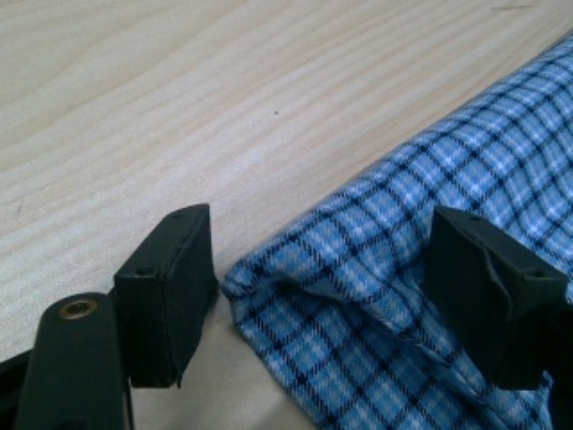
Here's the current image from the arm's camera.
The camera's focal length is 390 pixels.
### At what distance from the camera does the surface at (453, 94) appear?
16.3 cm

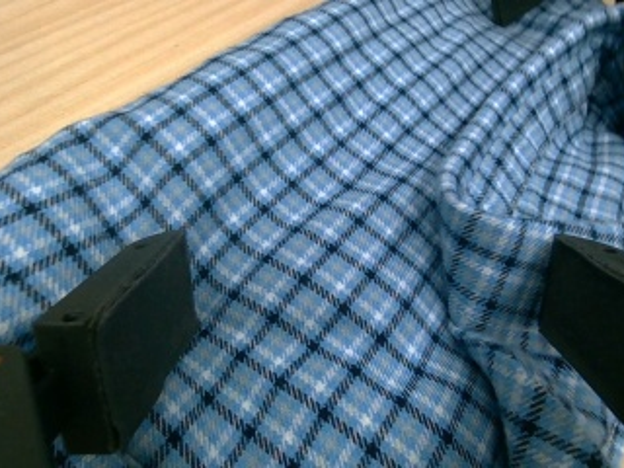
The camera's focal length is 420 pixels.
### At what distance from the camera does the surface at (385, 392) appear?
8.2 cm

